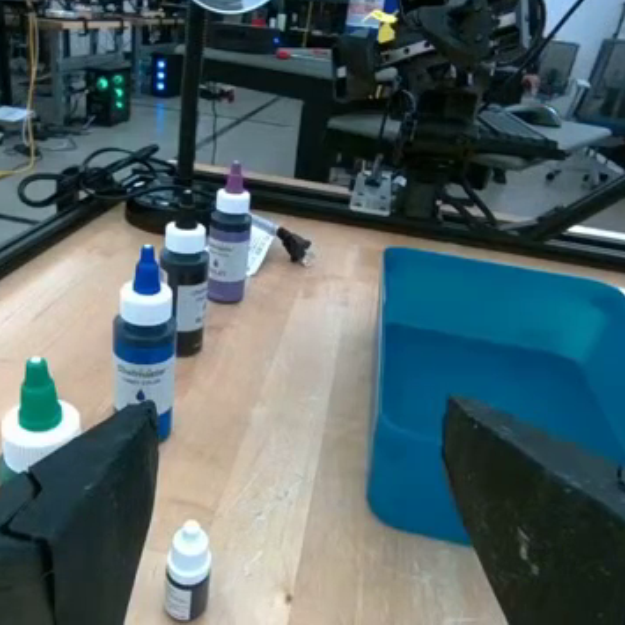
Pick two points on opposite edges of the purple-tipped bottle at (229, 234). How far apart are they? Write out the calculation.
True size ≈ 12.3 cm
Edges: (223, 302), (236, 162)
Apparent size = √((236 - 223)² + (302 - 162)²) = 141 px
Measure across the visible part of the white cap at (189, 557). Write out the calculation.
True size ≈ 2.6 cm
Edges: (189, 522), (189, 585)
Apparent size = 585 - 522 = 63 px
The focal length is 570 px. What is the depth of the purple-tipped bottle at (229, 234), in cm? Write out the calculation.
Distance = focal length · true size / apparent size = 570 · 12.3 / 141 = 49.7 cm
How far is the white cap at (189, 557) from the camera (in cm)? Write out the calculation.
Distance = focal length · true size / apparent size = 570 · 2.6 / 63 = 23.5 cm
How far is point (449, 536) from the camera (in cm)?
30.1
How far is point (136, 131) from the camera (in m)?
3.667
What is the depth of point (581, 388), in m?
0.449
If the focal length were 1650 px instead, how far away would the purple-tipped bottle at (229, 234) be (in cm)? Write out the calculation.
Distance = focal length · true size / apparent size = 1650 · 12.3 / 141 = 143.9 cm
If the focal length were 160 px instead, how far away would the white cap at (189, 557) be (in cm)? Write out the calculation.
Distance = focal length · true size / apparent size = 160 · 2.6 / 63 = 6.6 cm
